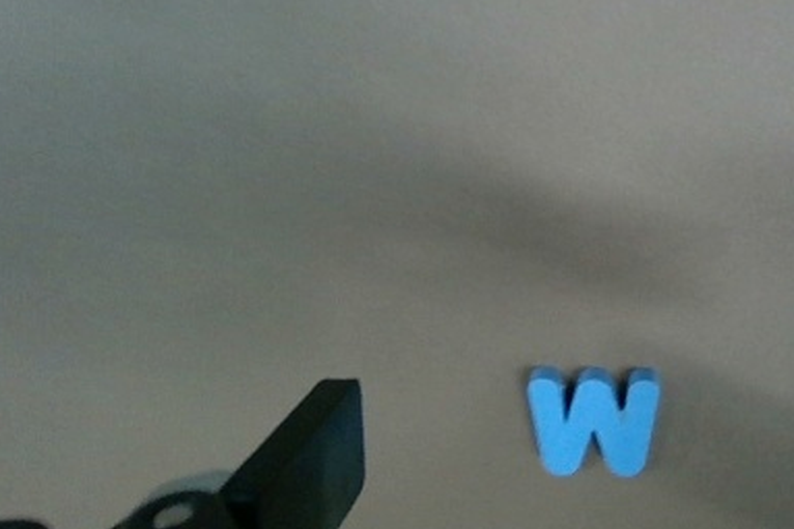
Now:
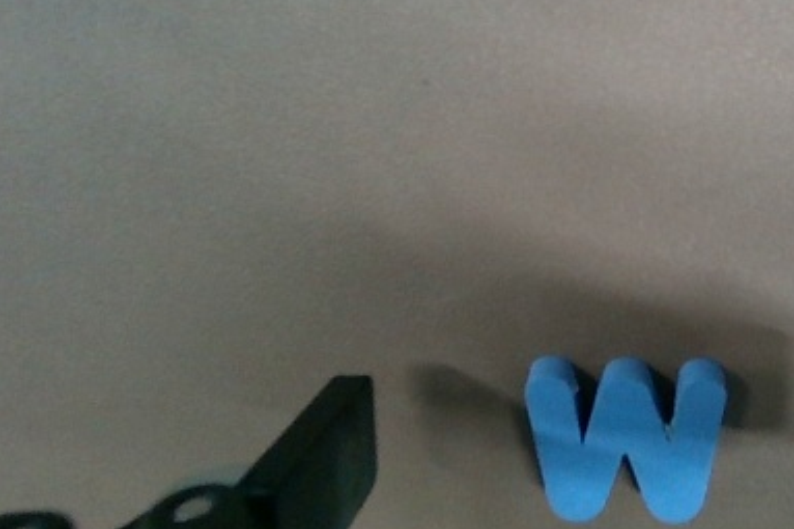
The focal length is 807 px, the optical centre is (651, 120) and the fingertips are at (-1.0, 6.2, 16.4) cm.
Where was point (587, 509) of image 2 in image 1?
[565, 467]
